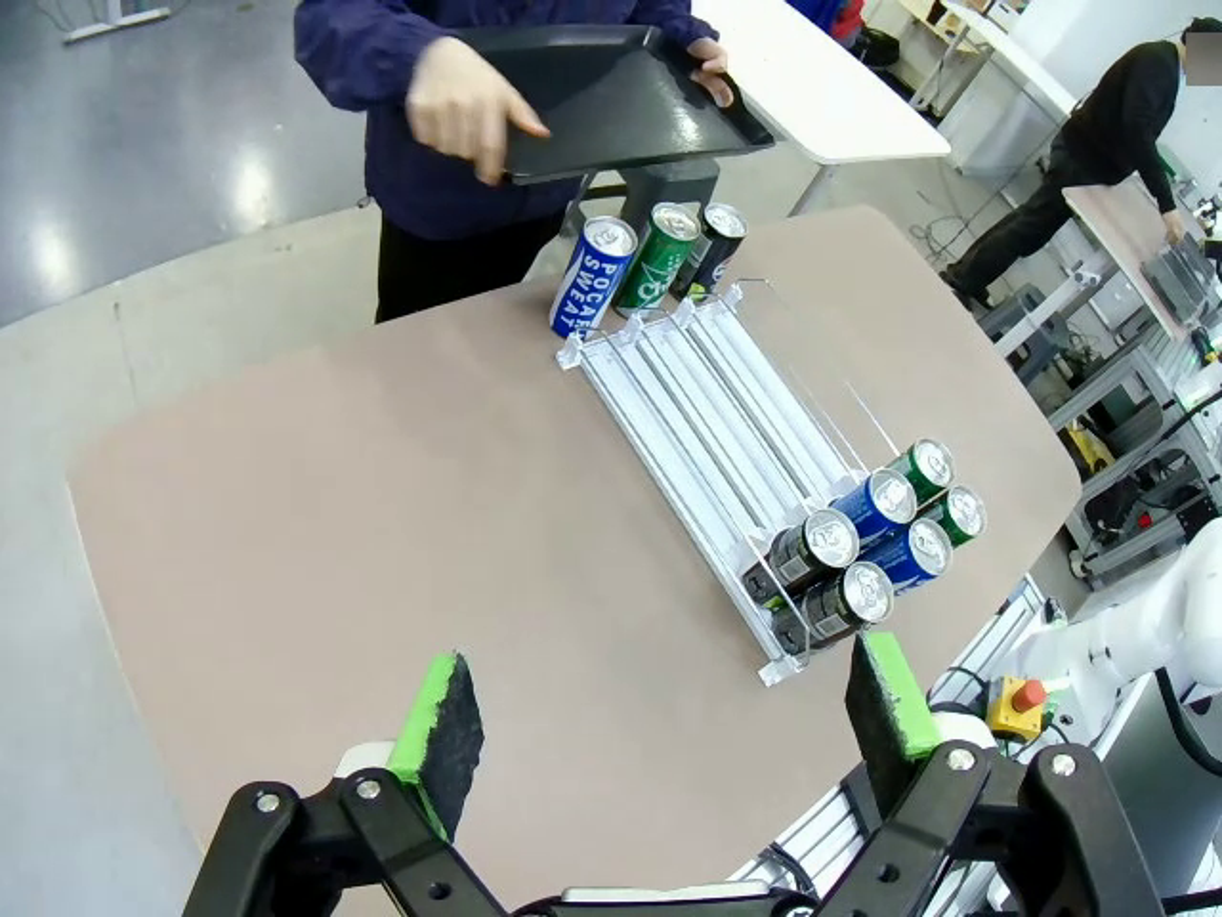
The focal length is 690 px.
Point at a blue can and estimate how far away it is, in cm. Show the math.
Pixel: (604, 249)
Edges: (568, 268), (616, 288)
Size in pixels = sqrt((616 - 568)**2 + (288 - 268)**2) = 52 px
Real size ~ 4.9 cm
Depth = focal length * real size / size in pixels = 690 * 4.9 / 52 = 65.0 cm
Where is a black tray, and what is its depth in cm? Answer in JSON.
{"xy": [613, 90], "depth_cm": 75.2}
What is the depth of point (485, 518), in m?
0.585
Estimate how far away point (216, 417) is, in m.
0.540
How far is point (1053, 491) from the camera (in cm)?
87.8
